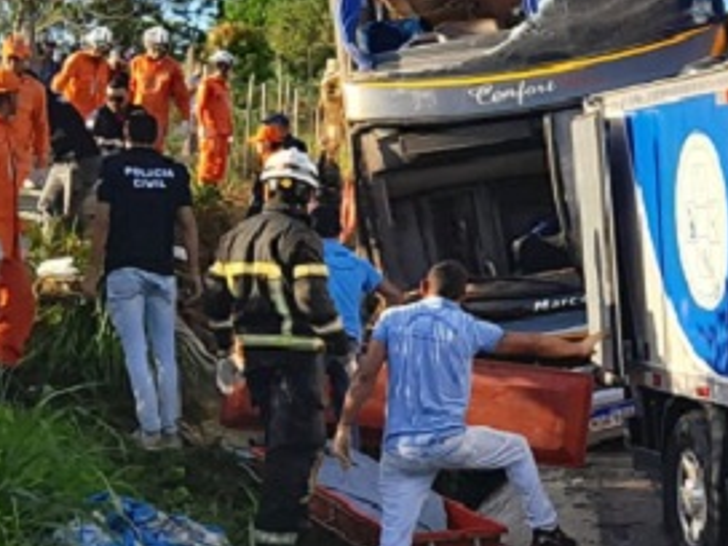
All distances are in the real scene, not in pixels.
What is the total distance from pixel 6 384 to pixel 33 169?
16.6ft

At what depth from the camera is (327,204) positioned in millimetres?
14533

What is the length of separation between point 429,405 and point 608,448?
4651mm

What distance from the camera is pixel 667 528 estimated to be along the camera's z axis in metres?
10.0

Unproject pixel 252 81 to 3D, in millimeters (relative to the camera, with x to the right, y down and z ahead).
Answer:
(-1430, -2500, 26803)

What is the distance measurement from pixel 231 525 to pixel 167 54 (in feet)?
28.1

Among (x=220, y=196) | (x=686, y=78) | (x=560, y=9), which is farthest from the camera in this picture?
(x=220, y=196)

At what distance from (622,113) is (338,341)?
73.6 inches

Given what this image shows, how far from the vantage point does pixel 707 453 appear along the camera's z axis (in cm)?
938

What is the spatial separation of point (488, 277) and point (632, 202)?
4265mm

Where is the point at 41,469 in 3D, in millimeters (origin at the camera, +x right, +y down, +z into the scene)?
(-1286, 793, 8299)

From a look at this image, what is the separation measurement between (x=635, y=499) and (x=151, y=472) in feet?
10.3

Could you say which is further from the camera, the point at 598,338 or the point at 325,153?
the point at 325,153

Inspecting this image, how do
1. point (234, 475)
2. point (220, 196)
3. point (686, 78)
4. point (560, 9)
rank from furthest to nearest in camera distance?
point (220, 196)
point (560, 9)
point (234, 475)
point (686, 78)

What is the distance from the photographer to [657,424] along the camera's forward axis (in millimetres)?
10442

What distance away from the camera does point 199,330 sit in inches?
556

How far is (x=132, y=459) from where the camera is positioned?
10.9 metres

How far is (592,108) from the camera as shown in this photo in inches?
419

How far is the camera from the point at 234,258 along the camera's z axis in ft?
34.2

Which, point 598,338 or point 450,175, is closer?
point 598,338

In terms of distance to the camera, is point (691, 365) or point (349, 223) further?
point (349, 223)

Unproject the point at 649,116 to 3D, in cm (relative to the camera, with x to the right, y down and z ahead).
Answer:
(139, -77, 980)

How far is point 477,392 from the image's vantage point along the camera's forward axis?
1109cm
